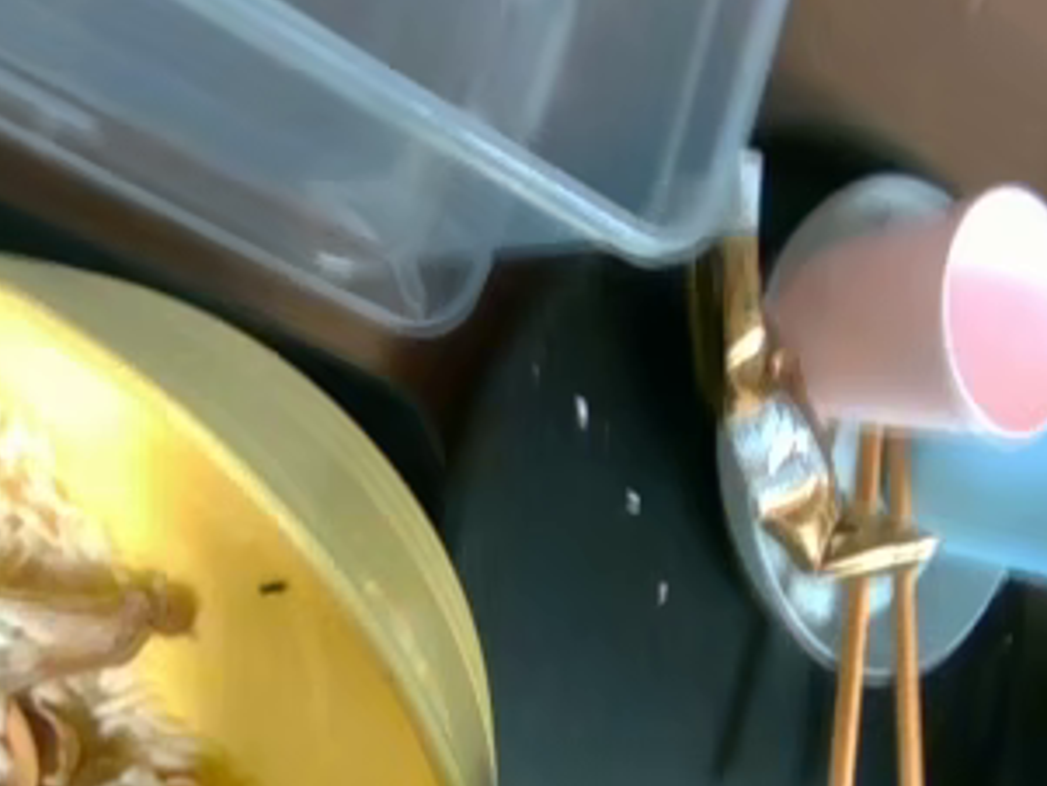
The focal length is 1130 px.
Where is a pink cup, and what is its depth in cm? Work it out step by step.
Location: (923, 311)
Opposite edges: (922, 424), (927, 215)
Apparent size = √((927 - 922)² + (424 - 215)²) = 209 px
True size ≈ 6.4 cm
Depth = focal length · true size / apparent size = 1130 · 6.4 / 209 = 34.6 cm
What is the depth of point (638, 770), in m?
0.37
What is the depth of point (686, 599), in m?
0.39
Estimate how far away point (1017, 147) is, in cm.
51.8
